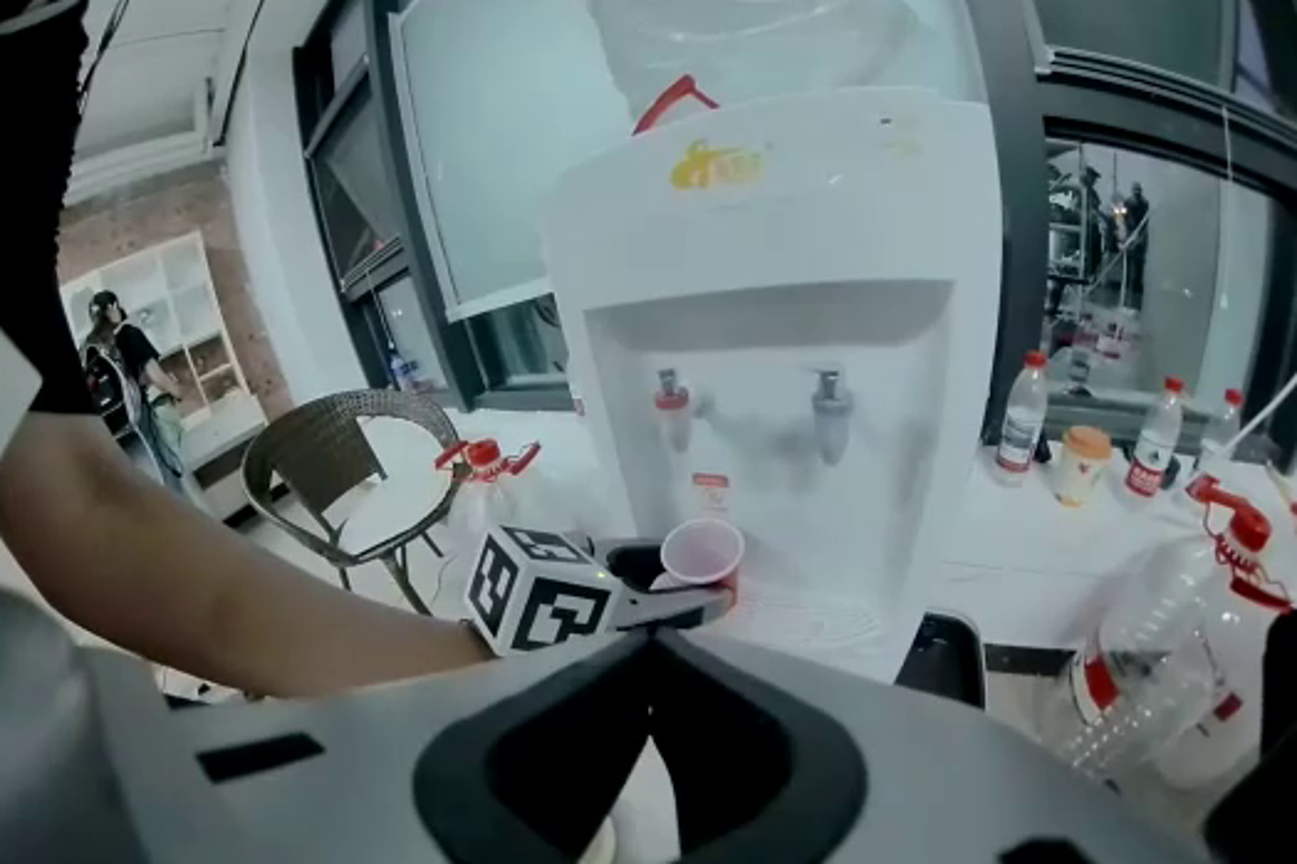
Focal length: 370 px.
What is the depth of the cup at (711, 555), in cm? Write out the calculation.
Real size ~ 7.2 cm
Endpoints: (662, 551), (741, 558)
Apparent size = sqrt((741 - 662)**2 + (558 - 551)**2) = 79 px
Distance from the camera = focal length * real size / apparent size = 370 * 7.2 / 79 = 33.7 cm
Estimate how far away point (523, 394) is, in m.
1.332
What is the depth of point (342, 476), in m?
0.863
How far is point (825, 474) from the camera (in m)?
0.279
